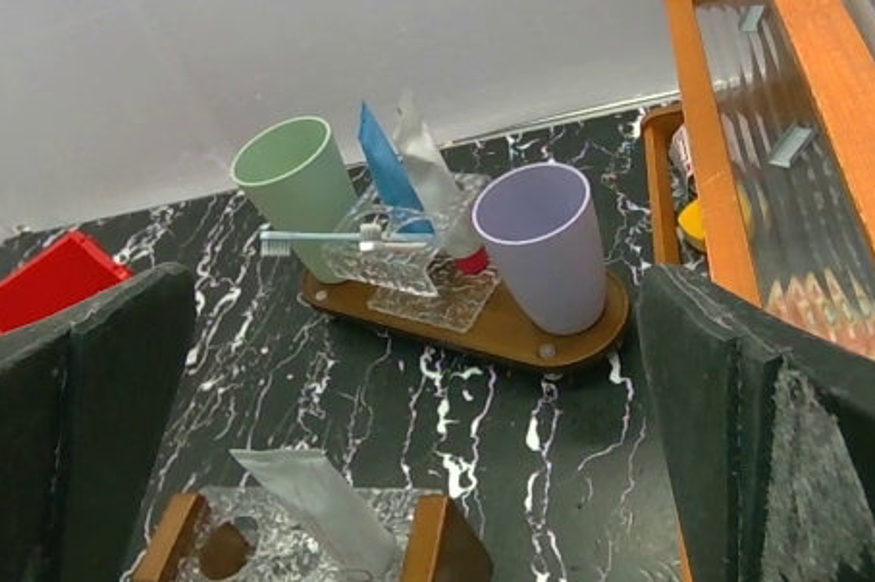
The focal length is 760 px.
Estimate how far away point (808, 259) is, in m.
0.35
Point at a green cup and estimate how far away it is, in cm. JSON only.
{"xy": [303, 155], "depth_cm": 63.7}
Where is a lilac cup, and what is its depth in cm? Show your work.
Pixel: (534, 218)
Opposite edges: (524, 168), (557, 335)
Span in the image = sqrt((557 - 524)**2 + (335 - 168)**2) = 170 px
Actual span ~ 11.7 cm
Distance = focal length * actual span / span in the image = 760 * 11.7 / 170 = 52.3 cm
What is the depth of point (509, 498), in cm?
48.1
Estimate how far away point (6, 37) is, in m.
0.85
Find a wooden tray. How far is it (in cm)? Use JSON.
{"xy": [503, 338], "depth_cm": 55.0}
